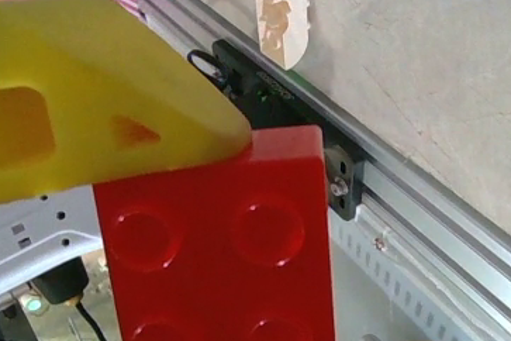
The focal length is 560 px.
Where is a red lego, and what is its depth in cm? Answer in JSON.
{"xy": [218, 248], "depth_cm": 7.4}
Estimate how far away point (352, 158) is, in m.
0.373
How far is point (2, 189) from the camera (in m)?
0.071
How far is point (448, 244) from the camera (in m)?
0.331
